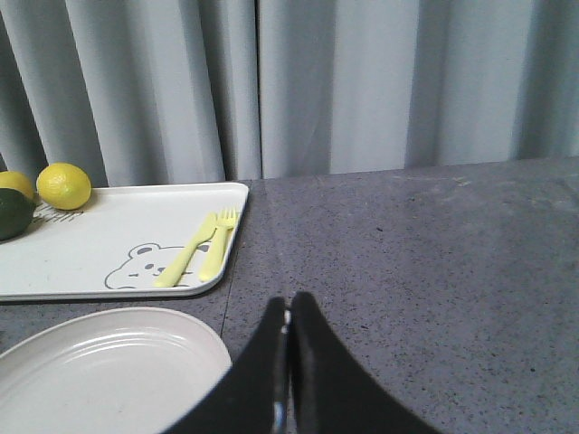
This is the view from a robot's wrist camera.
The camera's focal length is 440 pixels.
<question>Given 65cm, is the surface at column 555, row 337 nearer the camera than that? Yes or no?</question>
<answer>Yes</answer>
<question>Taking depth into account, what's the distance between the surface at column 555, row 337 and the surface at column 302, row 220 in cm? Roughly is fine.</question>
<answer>Measured in 3D, the distance from the surface at column 555, row 337 to the surface at column 302, row 220 is 30cm.</answer>
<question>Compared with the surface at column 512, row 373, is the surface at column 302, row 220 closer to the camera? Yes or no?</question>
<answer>No</answer>
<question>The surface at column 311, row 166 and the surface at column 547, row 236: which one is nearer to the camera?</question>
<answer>In the comparison between the surface at column 311, row 166 and the surface at column 547, row 236, the closer to the camera is the surface at column 547, row 236.</answer>
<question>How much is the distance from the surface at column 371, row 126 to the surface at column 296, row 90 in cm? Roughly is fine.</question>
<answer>The segment joining the surface at column 371, row 126 and the surface at column 296, row 90 has a length of 13cm.</answer>
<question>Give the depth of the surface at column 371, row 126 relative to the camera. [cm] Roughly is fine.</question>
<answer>The distance between the lens and the surface at column 371, row 126 is 69cm.</answer>
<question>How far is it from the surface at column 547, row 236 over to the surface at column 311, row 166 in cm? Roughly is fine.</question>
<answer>The Euclidean distance from the surface at column 547, row 236 to the surface at column 311, row 166 measures 35cm.</answer>
